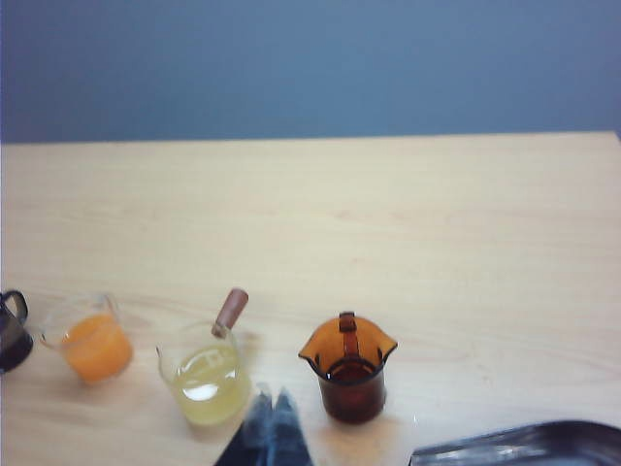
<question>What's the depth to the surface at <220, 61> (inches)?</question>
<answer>25.5 inches</answer>
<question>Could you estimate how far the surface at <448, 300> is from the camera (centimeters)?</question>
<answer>42.0 centimeters</answer>
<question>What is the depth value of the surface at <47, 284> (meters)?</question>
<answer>0.516 meters</answer>
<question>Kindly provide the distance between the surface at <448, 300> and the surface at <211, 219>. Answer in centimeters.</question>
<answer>31.5 centimeters</answer>
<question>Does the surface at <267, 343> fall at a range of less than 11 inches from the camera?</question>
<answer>No</answer>
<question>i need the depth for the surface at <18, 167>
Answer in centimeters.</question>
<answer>76.8 centimeters</answer>
